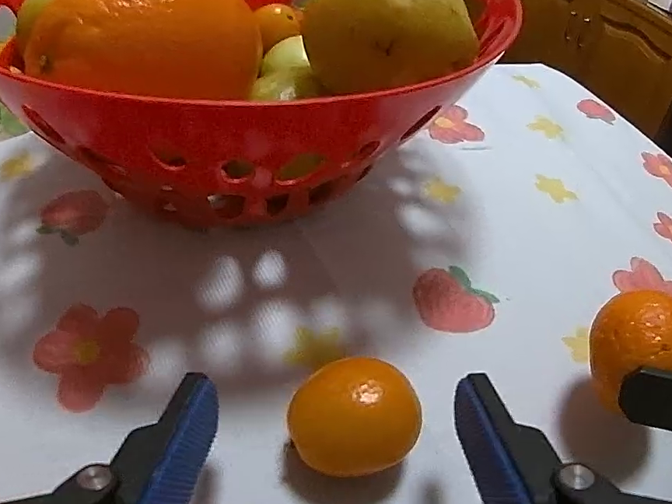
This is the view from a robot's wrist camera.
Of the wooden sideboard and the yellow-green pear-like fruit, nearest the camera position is the yellow-green pear-like fruit.
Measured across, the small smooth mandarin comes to 37mm.
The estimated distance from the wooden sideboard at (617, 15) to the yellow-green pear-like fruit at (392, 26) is 1423mm.
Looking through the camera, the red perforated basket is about 121mm away.
